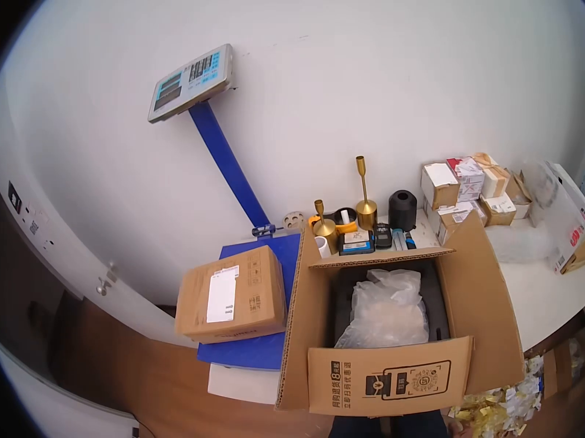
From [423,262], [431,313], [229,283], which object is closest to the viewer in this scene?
[431,313]

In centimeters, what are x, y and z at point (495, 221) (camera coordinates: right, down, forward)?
(60.5, 0.9, 46.8)

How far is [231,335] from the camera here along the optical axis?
45.9 cm

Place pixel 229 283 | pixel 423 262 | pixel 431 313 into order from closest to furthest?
1. pixel 431 313
2. pixel 423 262
3. pixel 229 283

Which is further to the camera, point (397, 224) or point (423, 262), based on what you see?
point (397, 224)

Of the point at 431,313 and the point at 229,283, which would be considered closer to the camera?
the point at 431,313

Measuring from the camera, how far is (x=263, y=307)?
444 mm

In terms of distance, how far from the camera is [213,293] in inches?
20.04

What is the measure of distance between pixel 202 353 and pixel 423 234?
763mm

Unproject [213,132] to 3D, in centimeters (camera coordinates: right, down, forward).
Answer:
(-20.8, -22.2, 52.7)

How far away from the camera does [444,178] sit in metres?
0.517

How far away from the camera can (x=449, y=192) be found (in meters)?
0.507

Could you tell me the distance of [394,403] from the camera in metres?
0.215

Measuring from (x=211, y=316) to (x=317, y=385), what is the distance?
294mm

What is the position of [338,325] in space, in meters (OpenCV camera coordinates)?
(0.086, 0.210, 0.401)

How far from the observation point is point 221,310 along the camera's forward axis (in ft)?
1.524

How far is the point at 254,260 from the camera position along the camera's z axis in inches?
21.34

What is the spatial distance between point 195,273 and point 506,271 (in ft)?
2.978

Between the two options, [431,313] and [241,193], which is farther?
[241,193]

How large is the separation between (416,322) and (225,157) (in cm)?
59.5

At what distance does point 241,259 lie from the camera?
0.559 metres

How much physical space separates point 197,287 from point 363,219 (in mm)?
553

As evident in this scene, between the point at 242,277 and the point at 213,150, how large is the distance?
33.5 centimetres
